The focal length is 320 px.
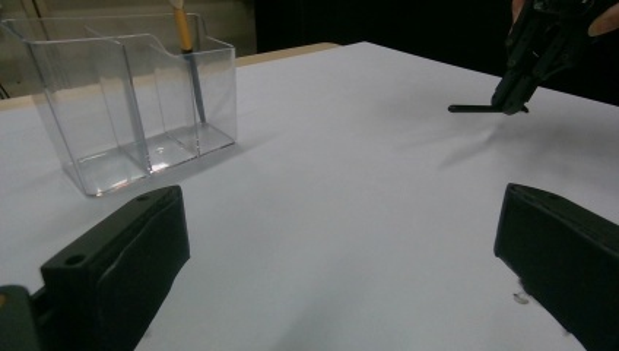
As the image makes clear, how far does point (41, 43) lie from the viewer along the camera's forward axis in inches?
6.42

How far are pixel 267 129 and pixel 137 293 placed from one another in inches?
10.62

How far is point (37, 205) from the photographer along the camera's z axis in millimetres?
209

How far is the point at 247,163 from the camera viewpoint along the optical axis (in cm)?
27.4

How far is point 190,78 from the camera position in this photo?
0.229 metres

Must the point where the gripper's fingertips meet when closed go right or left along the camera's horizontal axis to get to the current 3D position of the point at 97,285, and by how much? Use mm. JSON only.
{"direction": "left", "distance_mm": 47}

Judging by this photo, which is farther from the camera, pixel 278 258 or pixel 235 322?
pixel 278 258

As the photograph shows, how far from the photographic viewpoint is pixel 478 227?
0.765 ft

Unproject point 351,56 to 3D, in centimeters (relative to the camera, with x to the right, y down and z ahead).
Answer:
(7.7, -22.4, 59.4)

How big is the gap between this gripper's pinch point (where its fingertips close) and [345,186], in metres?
0.147

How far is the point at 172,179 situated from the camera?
0.245 meters

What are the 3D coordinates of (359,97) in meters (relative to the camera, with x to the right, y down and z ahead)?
(0.067, -0.105, 0.427)

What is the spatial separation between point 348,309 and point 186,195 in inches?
5.51

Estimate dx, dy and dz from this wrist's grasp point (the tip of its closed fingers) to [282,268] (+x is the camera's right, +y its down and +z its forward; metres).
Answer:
(-0.026, 0.047, 0.073)

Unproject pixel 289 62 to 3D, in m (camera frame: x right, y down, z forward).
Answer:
(-0.034, -0.190, 0.531)

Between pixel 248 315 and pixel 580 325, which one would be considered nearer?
pixel 580 325

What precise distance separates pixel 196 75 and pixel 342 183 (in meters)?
0.139

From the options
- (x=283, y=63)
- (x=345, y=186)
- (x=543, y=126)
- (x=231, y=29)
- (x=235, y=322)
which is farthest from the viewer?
(x=231, y=29)

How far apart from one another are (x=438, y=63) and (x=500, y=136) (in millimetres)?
297

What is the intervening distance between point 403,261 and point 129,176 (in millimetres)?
199

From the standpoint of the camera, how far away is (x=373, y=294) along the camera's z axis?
0.178 meters

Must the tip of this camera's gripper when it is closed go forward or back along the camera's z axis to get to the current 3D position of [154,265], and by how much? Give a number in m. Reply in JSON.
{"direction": "back", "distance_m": 0.041}

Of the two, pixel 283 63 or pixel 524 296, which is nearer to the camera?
pixel 524 296

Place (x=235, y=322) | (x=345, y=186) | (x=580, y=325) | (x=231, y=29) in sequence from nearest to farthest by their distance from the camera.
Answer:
(x=580, y=325) < (x=235, y=322) < (x=345, y=186) < (x=231, y=29)

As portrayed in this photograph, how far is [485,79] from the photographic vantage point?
542 mm

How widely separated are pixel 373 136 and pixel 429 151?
59mm

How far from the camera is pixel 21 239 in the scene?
0.186 m
